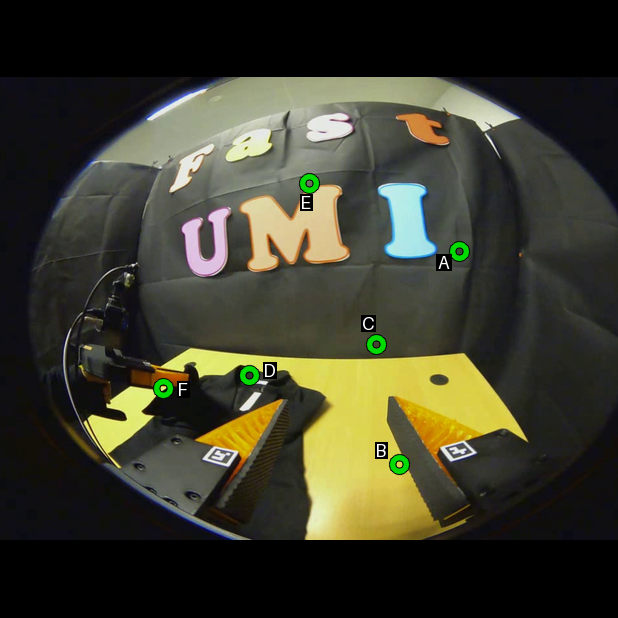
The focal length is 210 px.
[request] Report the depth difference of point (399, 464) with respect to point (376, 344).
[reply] -43.5 cm
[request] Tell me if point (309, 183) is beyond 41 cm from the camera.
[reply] Yes
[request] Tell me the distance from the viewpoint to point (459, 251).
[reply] 53.4 cm
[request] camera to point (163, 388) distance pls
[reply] 53.9 cm
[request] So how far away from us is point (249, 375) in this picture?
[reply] 60.5 cm
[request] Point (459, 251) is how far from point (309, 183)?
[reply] 55.9 cm
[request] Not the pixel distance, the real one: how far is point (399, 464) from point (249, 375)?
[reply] 50.1 cm
